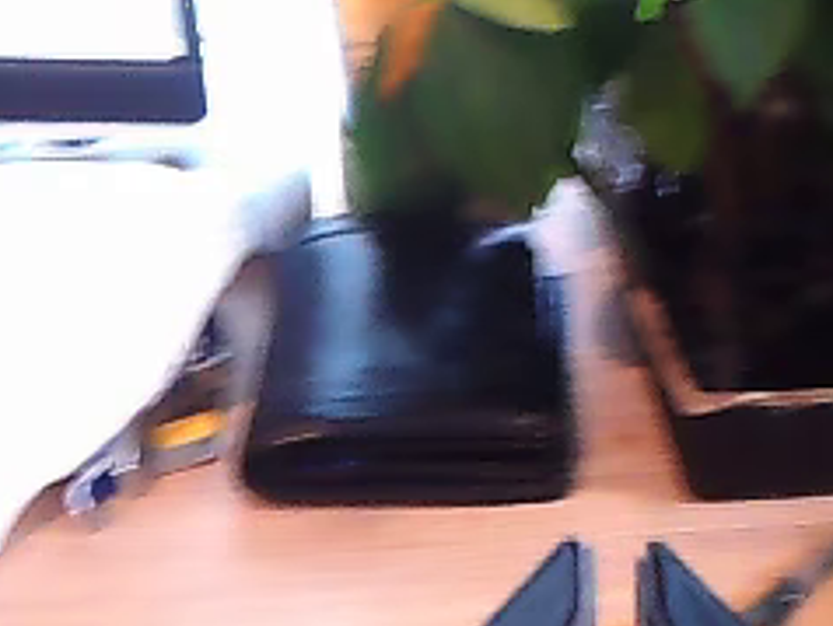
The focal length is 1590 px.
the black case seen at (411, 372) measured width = 88 mm
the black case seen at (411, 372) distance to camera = 465 mm
